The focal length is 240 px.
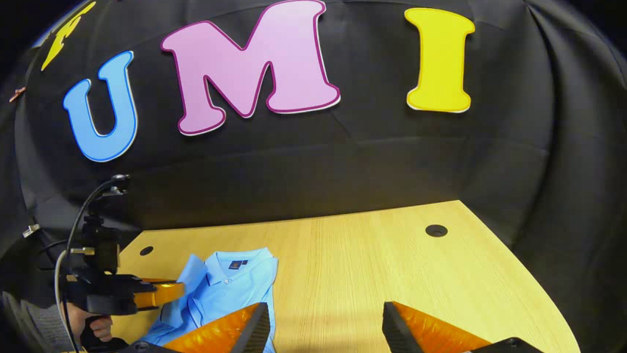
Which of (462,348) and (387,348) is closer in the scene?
(462,348)

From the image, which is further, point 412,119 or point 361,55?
point 412,119

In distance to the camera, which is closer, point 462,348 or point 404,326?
point 462,348

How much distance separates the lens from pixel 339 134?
0.508 m

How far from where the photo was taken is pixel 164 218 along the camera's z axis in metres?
0.641

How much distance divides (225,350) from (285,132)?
0.475 m

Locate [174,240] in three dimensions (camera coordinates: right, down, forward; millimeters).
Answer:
(-436, 210, 621)

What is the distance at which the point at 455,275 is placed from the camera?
327 millimetres

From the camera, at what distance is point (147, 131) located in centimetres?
47.8

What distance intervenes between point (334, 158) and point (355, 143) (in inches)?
2.45

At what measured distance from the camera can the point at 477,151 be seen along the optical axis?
506 millimetres

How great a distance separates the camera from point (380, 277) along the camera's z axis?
36.9cm

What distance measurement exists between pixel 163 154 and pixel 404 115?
58.4 cm

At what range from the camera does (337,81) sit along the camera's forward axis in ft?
1.480

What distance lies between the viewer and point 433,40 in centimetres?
38.3

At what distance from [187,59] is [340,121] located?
0.379 m

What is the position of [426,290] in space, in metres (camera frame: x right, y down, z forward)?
(0.186, 0.208, 0.313)
